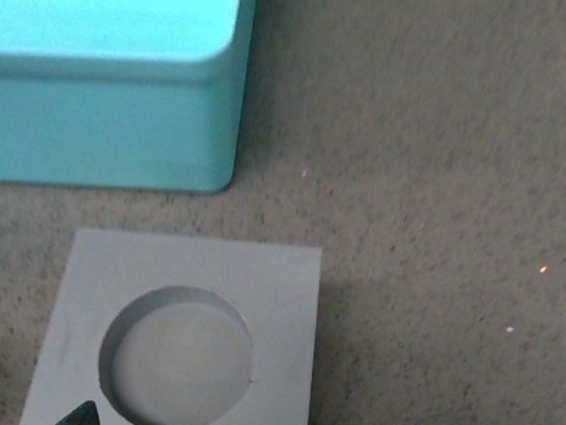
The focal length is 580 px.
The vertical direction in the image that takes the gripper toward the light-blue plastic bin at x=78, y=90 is up.
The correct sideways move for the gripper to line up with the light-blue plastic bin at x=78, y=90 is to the left.
